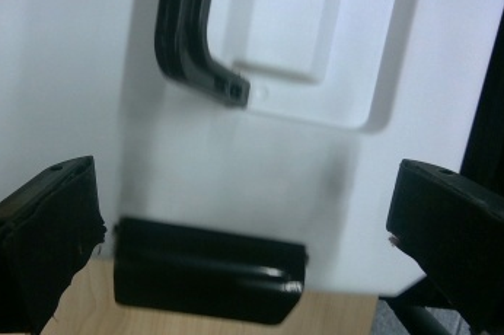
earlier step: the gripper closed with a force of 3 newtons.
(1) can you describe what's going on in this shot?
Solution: two dark gripper fingers reach in from the left and right over a big white panel. a curved black piece and a raised white shape with a rounded corner are near the top, and a shiny black block sits lower down. the picture is a bit blurry, with a pale brown surface showing at the bottom.
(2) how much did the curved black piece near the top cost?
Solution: there's no way to tell its price from this photo.
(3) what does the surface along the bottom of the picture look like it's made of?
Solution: it looks like light wood, or something with a wood-look finish.
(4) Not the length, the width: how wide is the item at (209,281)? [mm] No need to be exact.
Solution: 33
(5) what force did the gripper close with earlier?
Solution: 3 newtons
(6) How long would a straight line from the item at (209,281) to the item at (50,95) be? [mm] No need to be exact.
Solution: 95
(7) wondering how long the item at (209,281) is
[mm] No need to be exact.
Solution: 71
